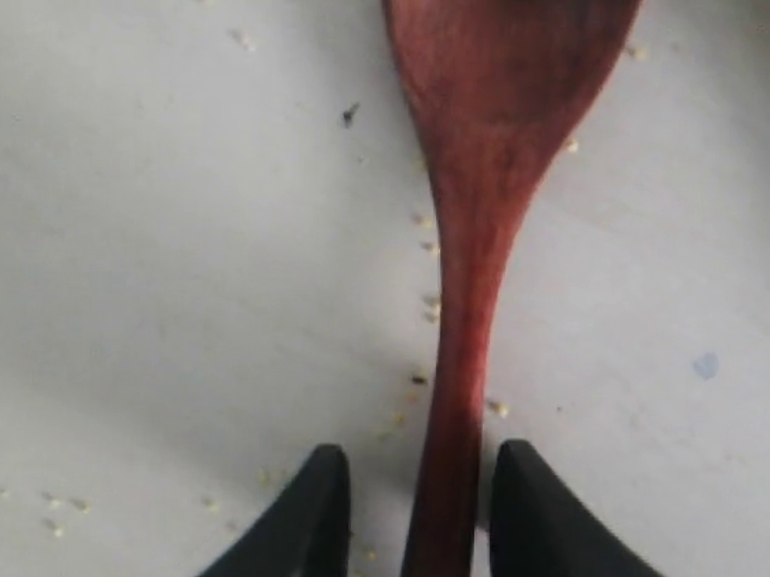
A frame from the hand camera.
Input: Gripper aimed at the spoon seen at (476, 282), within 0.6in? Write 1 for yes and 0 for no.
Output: 0
